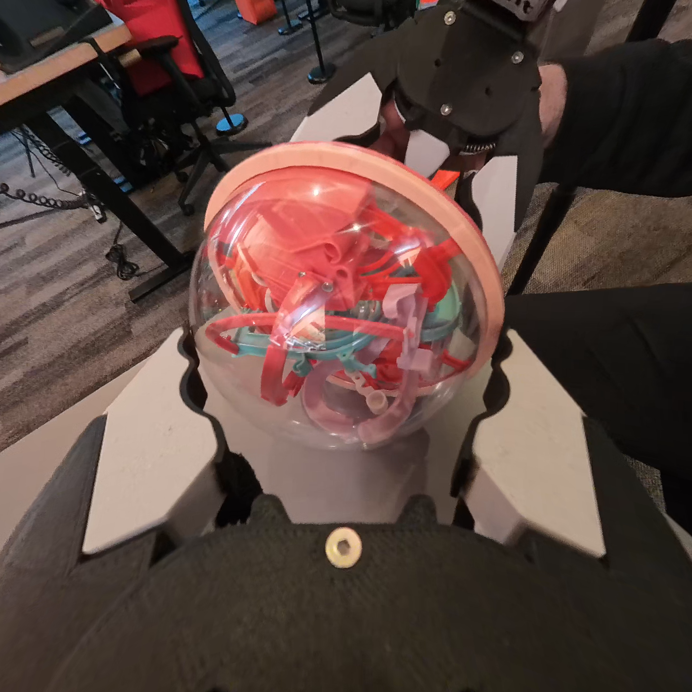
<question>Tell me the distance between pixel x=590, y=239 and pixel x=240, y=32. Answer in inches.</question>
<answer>~161.4 in</answer>
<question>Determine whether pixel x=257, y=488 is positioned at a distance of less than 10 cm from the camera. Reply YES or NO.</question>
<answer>NO</answer>
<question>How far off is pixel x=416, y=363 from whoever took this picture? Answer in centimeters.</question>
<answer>~11.5 cm</answer>
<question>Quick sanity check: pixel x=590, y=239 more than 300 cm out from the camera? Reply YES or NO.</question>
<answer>NO</answer>
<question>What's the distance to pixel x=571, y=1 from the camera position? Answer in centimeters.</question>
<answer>~137.2 cm</answer>
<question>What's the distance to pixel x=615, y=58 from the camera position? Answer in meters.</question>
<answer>~0.212 m</answer>
